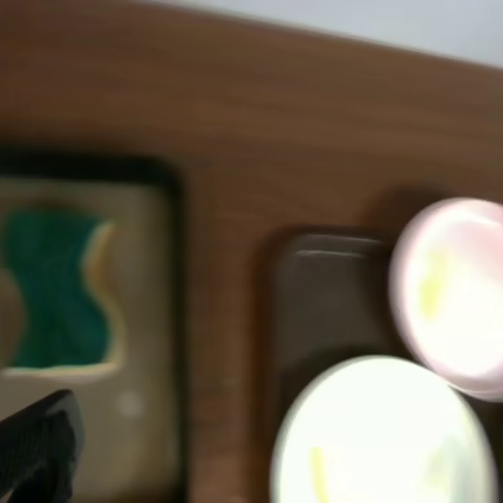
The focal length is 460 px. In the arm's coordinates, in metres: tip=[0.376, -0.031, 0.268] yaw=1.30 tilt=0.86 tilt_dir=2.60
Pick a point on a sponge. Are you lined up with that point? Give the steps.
Sponge: pixel (53, 239)
Where the gripper would land, going straight down: (194, 421)
Gap right in the picture ≈ -0.113 m
Gap up in the picture ≈ 0.120 m
Picture right, in the arm's axes = (cos(yaw), sin(yaw)) = (cos(1.30), sin(1.30)) = (0.267, 0.964)
Picture up, in the arm's axes = (-sin(yaw), cos(yaw)) = (-0.964, 0.267)
Move = gap right × picture right + gap up × picture up = -0.113 × (0.267, 0.964) + 0.120 × (-0.964, 0.267) = (-0.146, -0.077) m
Target = tip + move = (0.376, -0.031) + (-0.146, -0.077) = (0.230, -0.108) m
Distance to move = √((-0.146)² + (-0.077)²) = 0.165 m
Lined up (within 0.02 m)? 0.165 ≥ 0.02, so no
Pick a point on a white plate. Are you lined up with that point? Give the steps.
White plate: pixel (380, 439)
Where the gripper would land, going straight down: (194, 421)
Gap right in the picture ≈ 0.155 m
Gap up in the picture ≈ -0.013 m
Picture right, in the arm's axes = (cos(yaw), sin(yaw)) = (cos(1.30), sin(1.30)) = (0.267, 0.964)
Picture up, in the arm's axes = (-sin(yaw), cos(yaw)) = (-0.964, 0.267)
Move = gap right × picture right + gap up × picture up = 0.155 × (0.267, 0.964) + (-0.013) × (-0.964, 0.267) = (0.054, 0.146) m
Target = tip + move = (0.376, -0.031) + (0.054, 0.146) = (0.430, 0.115) m
Distance to move = √(0.054² + 0.146²) = 0.156 m
Lined up (within 0.02 m)? 0.156 ≥ 0.02, so no
